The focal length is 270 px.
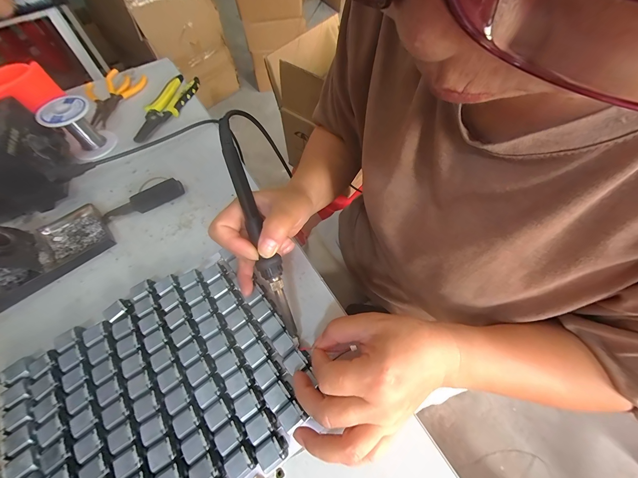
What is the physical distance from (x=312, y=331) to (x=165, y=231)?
8.69 inches

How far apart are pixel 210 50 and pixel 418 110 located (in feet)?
5.322

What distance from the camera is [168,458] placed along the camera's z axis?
0.212 m

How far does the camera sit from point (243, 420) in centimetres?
22.4

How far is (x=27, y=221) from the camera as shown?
1.162 feet

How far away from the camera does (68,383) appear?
0.242m

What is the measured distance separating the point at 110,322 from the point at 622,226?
1.341 ft

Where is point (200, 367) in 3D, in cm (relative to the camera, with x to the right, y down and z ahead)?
(-10.7, 11.6, 24.3)

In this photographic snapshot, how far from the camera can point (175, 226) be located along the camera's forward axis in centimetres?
33.9

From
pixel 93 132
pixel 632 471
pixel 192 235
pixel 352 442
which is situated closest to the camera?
pixel 352 442

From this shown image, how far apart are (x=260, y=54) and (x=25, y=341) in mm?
1530

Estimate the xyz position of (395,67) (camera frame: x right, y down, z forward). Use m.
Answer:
(0.064, -0.143, 0.224)

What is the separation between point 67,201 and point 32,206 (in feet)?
0.117

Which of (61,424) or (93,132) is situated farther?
(93,132)

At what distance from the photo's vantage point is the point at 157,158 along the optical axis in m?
0.402

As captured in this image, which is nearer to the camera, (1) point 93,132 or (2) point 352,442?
(2) point 352,442

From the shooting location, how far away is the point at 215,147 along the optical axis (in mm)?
402

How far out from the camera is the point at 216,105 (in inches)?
62.51

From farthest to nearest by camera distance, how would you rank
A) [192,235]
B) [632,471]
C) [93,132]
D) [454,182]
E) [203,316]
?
1. [632,471]
2. [93,132]
3. [192,235]
4. [203,316]
5. [454,182]

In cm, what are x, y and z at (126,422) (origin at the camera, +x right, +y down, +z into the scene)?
(-16.0, 15.3, 22.5)

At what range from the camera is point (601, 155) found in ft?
0.476

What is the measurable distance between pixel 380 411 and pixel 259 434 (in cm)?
10.3

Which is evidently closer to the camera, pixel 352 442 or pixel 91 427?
pixel 352 442
